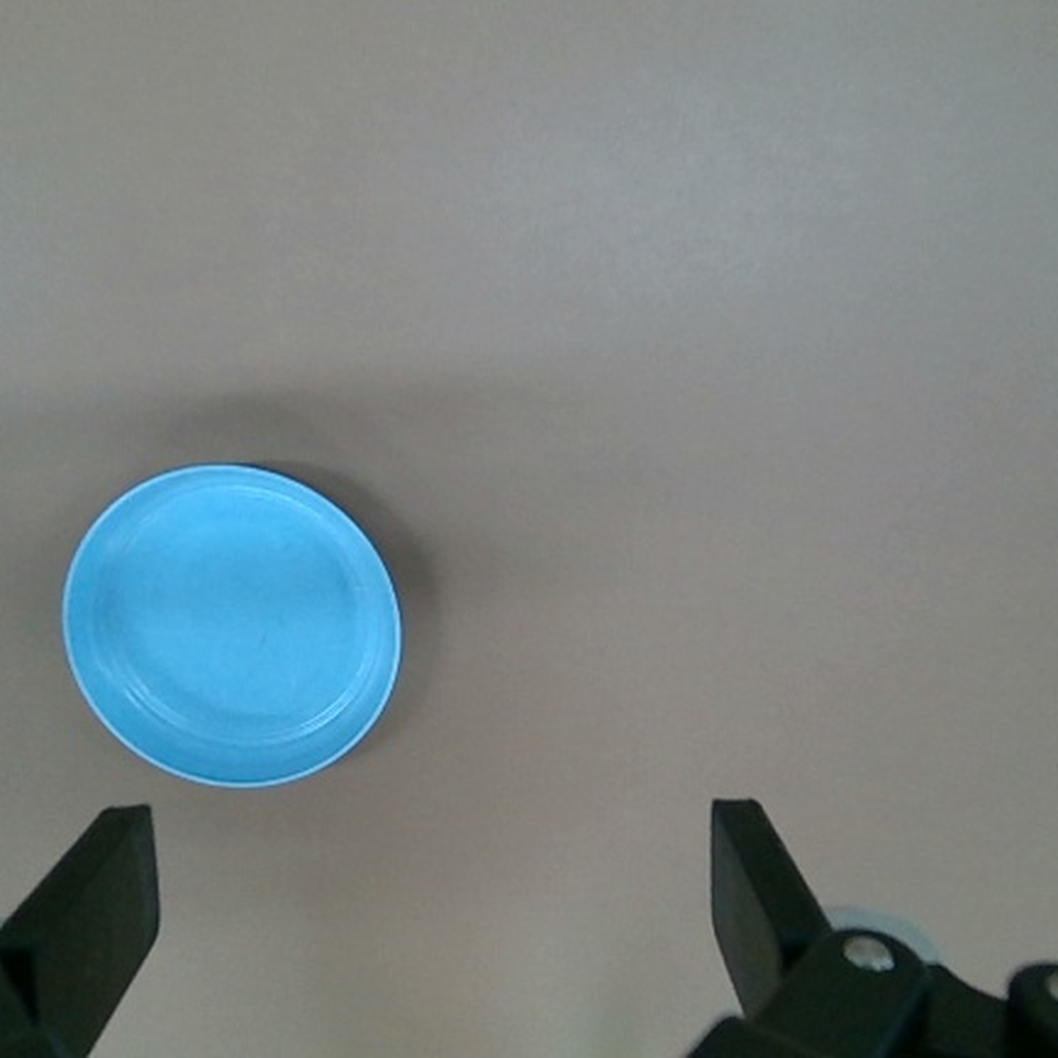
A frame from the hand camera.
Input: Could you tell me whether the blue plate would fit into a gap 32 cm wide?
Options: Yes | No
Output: Yes
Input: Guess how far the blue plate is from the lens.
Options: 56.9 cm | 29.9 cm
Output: 56.9 cm
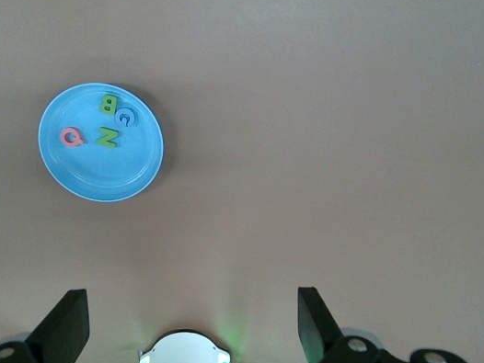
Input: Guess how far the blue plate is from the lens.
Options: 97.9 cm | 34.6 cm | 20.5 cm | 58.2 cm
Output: 58.2 cm
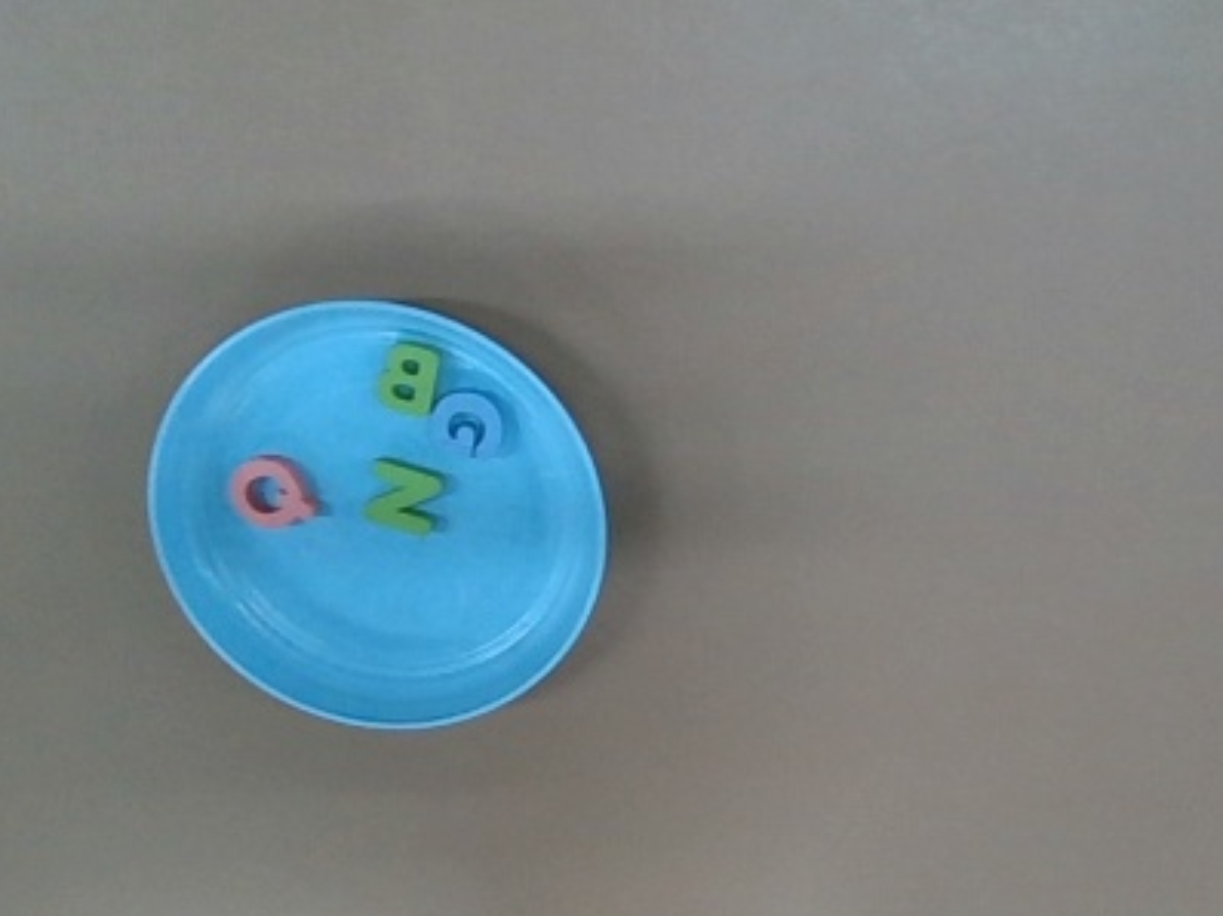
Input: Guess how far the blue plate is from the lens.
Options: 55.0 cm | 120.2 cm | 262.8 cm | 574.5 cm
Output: 55.0 cm
